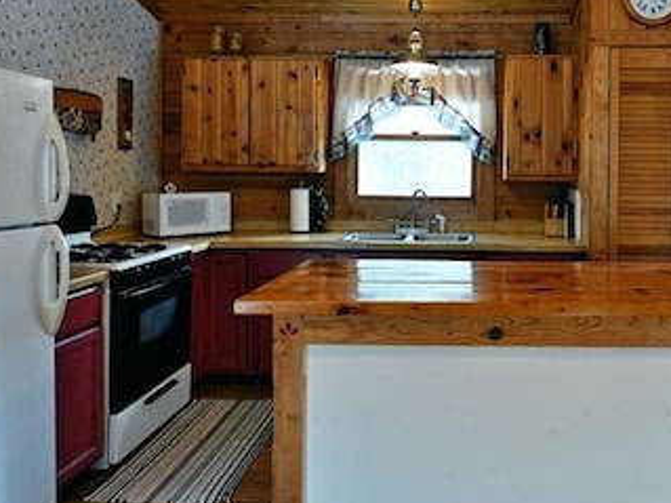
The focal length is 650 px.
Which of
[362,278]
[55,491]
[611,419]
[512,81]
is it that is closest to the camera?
[611,419]

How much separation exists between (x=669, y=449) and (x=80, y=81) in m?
3.55

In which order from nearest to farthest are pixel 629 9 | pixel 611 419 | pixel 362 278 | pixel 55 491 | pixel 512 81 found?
1. pixel 611 419
2. pixel 362 278
3. pixel 55 491
4. pixel 629 9
5. pixel 512 81

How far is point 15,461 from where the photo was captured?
2436mm

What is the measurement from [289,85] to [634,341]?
3064 millimetres

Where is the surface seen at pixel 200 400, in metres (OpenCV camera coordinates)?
(-0.72, 0.82, 4.00)

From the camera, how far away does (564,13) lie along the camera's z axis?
4018 mm

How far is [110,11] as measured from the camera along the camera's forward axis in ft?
13.6

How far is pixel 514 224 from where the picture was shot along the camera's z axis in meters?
4.34

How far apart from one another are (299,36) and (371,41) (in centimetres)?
50

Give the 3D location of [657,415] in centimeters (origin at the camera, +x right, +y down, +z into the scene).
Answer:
(90, 46, 176)

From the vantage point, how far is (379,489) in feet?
6.38

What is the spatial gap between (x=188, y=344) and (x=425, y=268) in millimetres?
2031

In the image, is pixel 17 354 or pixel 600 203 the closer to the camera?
pixel 17 354

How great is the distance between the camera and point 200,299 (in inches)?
164

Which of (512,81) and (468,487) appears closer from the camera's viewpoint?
(468,487)

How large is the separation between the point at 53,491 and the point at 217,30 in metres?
2.96

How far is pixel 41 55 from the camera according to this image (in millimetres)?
3599

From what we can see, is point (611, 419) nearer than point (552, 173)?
Yes

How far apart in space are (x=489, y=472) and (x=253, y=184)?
3190 mm

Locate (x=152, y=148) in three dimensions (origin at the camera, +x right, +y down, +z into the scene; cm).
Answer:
(-123, -73, 471)

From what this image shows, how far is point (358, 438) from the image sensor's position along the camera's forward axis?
1935 mm

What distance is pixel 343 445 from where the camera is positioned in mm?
1944
